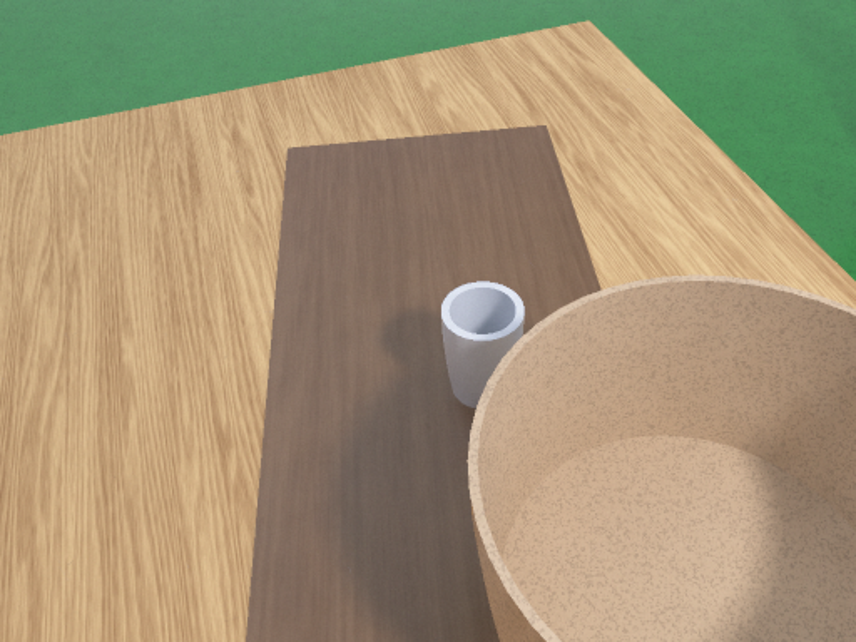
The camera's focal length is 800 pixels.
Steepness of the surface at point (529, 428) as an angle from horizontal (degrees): 84
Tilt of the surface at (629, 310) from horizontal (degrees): 87
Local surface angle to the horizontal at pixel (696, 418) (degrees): 83
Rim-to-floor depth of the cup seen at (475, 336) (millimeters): 62
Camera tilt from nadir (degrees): 44
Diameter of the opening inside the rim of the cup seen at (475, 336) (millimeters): 38
